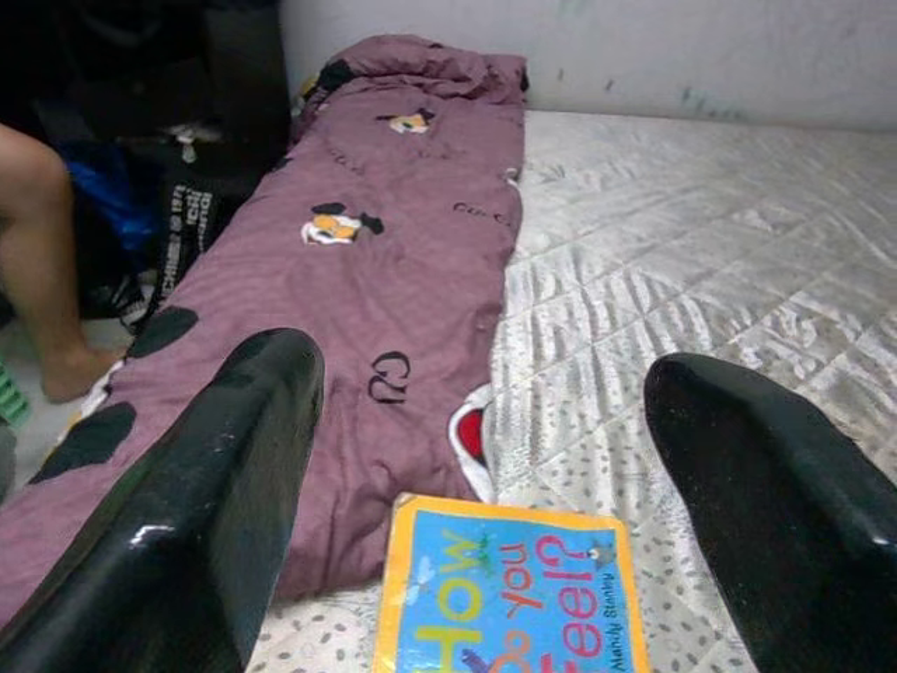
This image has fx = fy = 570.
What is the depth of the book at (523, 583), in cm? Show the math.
Actual size ~ 18.2 cm
Opposite edges: (384, 583), (634, 583)
Apparent size = 634 - 384 = 250 px
Depth = focal length * actual size / apparent size = 570 * 18.2 / 250 = 41.5 cm
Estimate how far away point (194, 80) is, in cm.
103.9
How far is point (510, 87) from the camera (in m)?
1.25
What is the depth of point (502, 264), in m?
0.76
